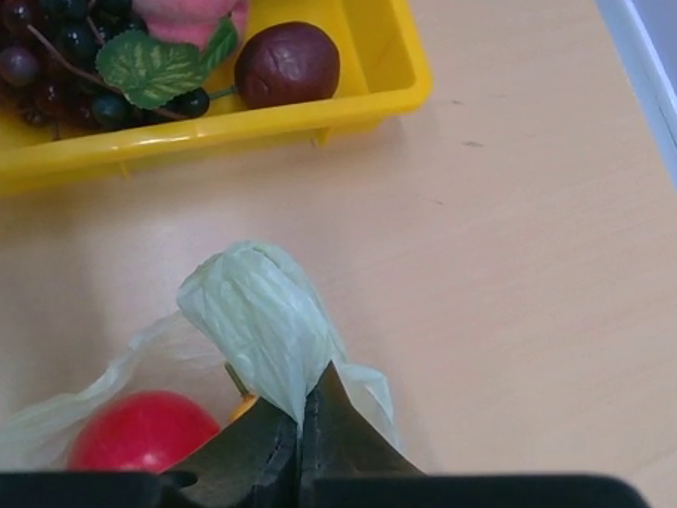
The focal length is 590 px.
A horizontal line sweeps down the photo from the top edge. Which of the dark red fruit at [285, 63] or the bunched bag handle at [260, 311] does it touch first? the dark red fruit
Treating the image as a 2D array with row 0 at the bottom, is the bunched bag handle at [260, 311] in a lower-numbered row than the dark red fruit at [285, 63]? yes
